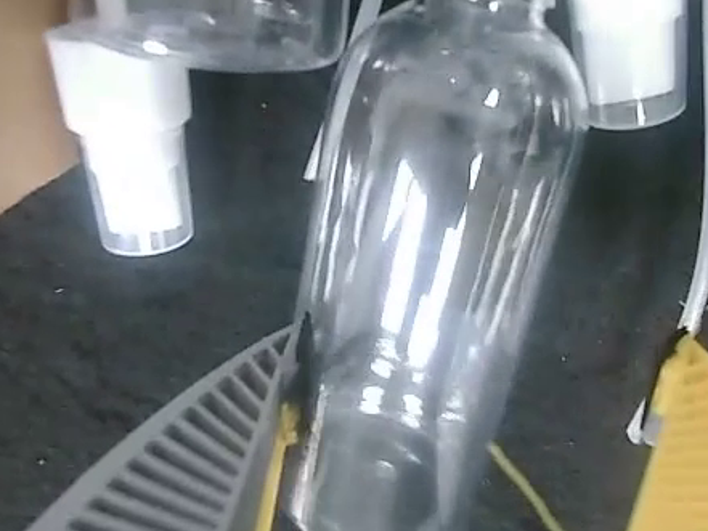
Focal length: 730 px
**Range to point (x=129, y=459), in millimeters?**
96

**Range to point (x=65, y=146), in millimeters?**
145

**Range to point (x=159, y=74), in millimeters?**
133

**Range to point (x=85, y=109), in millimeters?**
133

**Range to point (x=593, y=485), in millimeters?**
171

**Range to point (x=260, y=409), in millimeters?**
109

